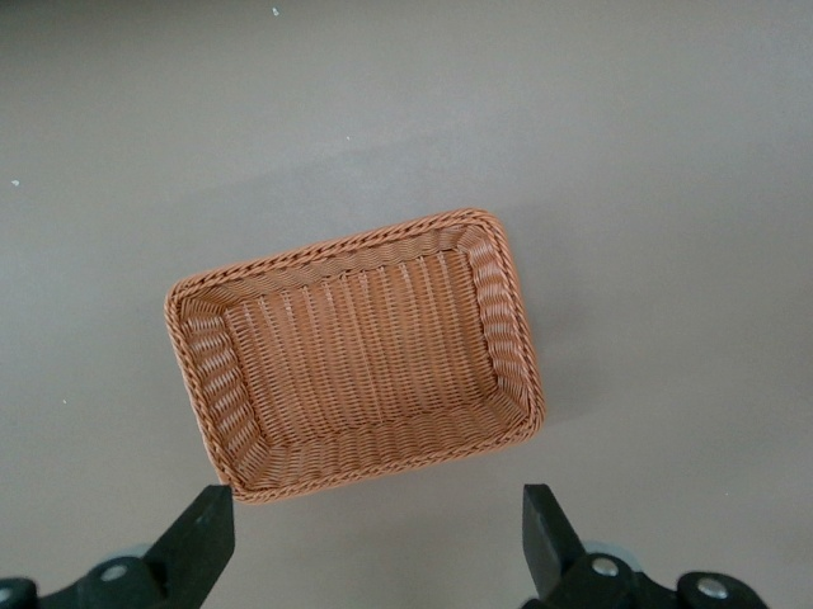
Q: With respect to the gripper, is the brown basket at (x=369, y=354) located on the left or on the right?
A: Left
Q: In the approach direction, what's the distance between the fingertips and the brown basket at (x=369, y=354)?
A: 38.1 centimeters
